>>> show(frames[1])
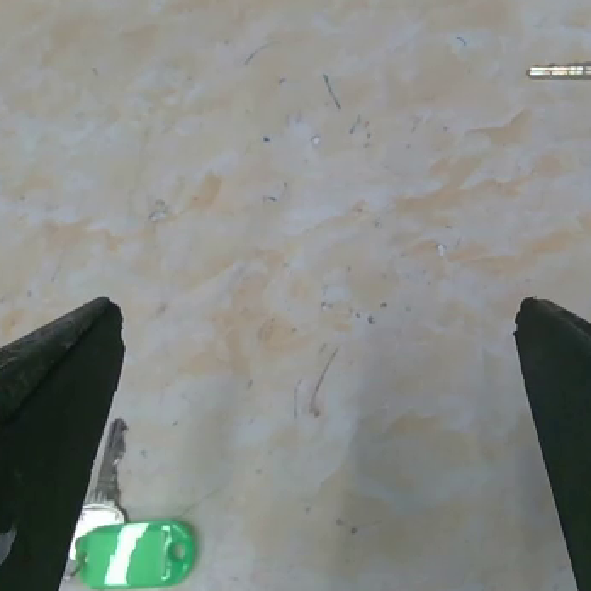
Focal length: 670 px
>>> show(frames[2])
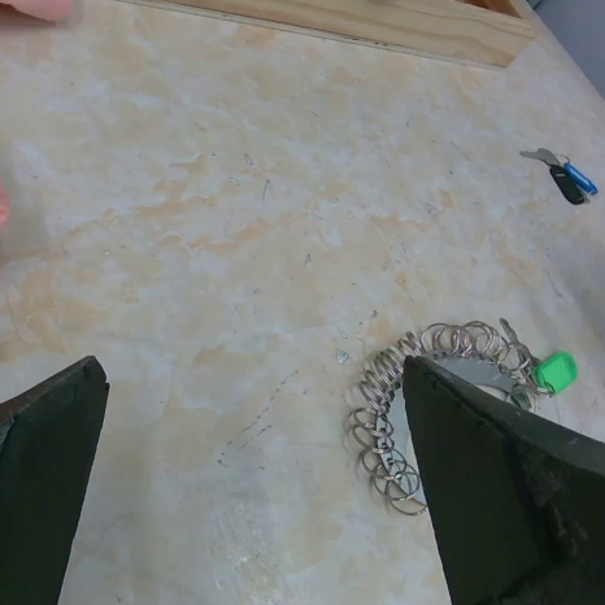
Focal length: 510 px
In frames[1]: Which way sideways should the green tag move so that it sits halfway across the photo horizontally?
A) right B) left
A

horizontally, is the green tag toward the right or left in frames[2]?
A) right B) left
A

